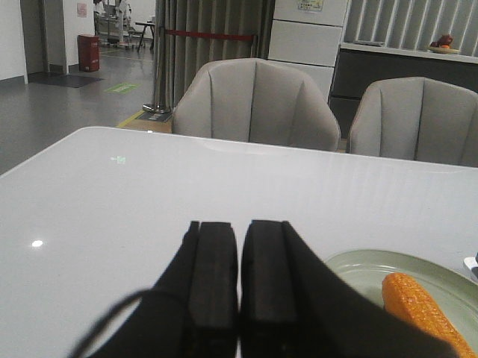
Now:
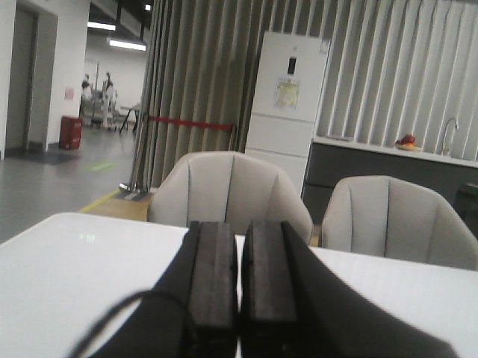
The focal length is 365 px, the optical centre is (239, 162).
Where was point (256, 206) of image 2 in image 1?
[281, 115]
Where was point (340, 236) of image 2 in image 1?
[369, 141]
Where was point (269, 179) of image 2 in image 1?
[295, 86]
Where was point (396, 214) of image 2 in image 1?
[430, 117]
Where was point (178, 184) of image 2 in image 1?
[200, 96]
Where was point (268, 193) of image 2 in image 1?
[294, 101]
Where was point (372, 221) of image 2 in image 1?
[403, 126]
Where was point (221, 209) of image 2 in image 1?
[245, 121]
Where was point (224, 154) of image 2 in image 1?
[246, 61]
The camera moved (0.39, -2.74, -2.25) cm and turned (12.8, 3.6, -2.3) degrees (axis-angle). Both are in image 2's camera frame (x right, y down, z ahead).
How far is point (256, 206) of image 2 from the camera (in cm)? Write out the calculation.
In image 1: (281, 115)
Lens distortion: small
Corrected for the turn = (281, 115) rotated by (-12.8, -3.6, 2.3) degrees = (258, 198)
Parallax in y = 198 - 206 = -8 px, too small to triangulate
Depth ~ 116.0 cm
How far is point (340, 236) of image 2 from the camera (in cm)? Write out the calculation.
In image 1: (369, 141)
Lens distortion: small
Corrected for the turn = (369, 141) rotated by (-12.8, -3.6, 2.3) degrees = (344, 228)
Parallax in y = 228 - 236 = -8 px, too small to triangulate
Depth ~ 113.5 cm
